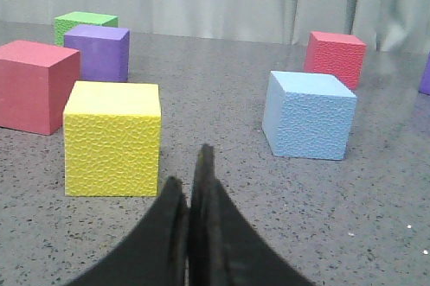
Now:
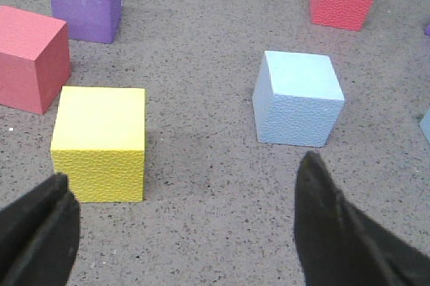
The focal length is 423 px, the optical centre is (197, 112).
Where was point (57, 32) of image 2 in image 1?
[71, 55]
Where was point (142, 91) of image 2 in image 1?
[155, 86]
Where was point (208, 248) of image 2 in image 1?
hidden
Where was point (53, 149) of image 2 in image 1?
[66, 113]
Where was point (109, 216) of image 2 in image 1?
[120, 207]
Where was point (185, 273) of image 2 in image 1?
hidden
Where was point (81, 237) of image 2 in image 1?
[90, 222]
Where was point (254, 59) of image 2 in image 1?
[259, 104]
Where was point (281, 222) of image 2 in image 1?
[312, 214]
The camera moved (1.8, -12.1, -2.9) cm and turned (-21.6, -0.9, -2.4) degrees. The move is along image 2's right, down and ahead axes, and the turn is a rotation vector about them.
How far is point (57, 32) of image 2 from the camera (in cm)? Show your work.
Match in image 1: (71, 55)
Lens distortion: small
With the camera's turn undone = (71, 55) rotated by (21.6, 0.9, 2.4) degrees = (68, -131)
Disparity in y = -131 - 32 = -163 px
Pixels from centre = -131 - 112 = -243 px
Depth = (focal length · move down - pixels from centre · move ahead) / disparity = (423 · (-12.1) - (-243) · (-2.9)) / (-163) = (-5118.3 - 704.7) / (-163) = -5823 / (-163) = 35.7 cm
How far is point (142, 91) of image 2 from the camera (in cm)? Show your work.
Match in image 1: (155, 86)
Lens distortion: small
With the camera's turn undone = (155, 86) rotated by (21.6, 0.9, 2.4) degrees = (163, -88)
Disparity in y = -88 - 91 = -179 px
Pixels from centre = -88 - 112 = -200 px
Depth = (focal length · move down - pixels from centre · move ahead) / disparity = (423 · (-12.1) - (-200) · (-2.9)) / (-179) = (-5118.3 - 580) / (-179) = -5698.3 / (-179) = 31.8 cm
